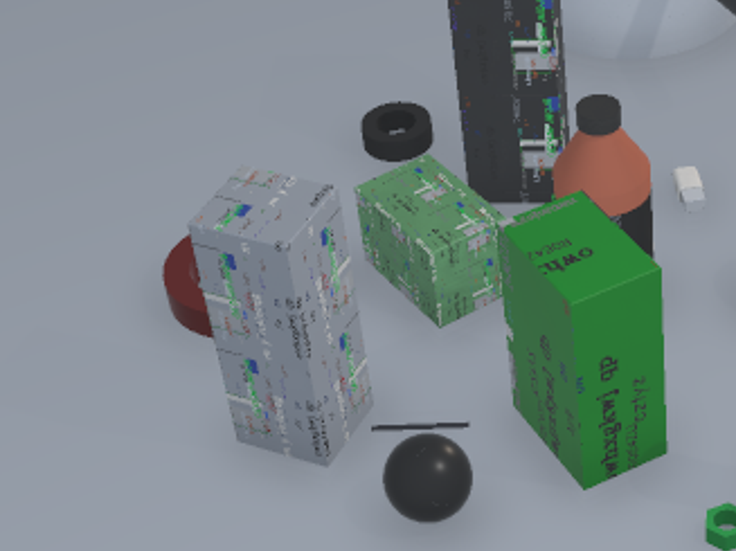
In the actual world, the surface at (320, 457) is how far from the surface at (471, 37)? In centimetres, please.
33 cm
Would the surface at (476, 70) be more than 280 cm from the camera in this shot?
no
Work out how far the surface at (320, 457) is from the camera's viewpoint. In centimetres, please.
129 cm
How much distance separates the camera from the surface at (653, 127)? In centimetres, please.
155 cm
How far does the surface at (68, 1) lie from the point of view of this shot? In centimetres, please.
180 cm
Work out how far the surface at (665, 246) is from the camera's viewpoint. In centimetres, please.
143 cm
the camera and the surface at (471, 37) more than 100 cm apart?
yes
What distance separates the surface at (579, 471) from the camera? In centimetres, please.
124 cm
